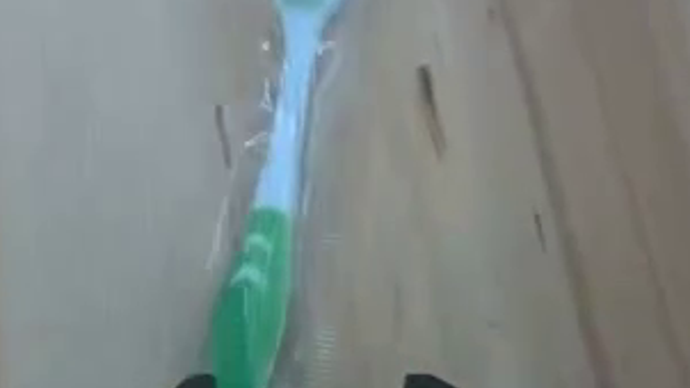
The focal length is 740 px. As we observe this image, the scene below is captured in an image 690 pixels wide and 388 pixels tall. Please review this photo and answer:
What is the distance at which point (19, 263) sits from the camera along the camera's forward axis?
0.409 ft

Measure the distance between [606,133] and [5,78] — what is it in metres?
0.108

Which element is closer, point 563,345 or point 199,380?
point 199,380

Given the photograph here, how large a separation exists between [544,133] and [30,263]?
9.1 centimetres

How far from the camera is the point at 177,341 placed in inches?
4.75

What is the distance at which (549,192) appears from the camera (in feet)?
0.420

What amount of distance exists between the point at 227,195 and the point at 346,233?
2.2 cm

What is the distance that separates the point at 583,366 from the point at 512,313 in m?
0.013

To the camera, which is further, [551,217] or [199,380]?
[551,217]

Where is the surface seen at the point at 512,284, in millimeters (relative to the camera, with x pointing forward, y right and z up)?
(123, 27, -15)

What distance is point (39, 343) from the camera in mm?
120

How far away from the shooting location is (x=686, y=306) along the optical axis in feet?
0.401

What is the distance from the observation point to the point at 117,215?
0.127 m

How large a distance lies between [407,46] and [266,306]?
0.053m

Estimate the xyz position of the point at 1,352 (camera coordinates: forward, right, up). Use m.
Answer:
(0.120, -0.059, -0.027)

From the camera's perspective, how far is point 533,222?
126 millimetres

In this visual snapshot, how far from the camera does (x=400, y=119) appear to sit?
0.132 meters

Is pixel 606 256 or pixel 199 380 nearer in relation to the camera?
pixel 199 380

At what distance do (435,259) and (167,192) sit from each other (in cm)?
4.7

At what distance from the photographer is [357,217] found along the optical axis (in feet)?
0.416

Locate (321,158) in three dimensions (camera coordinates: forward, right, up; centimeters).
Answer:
(13.0, -0.5, 0.6)
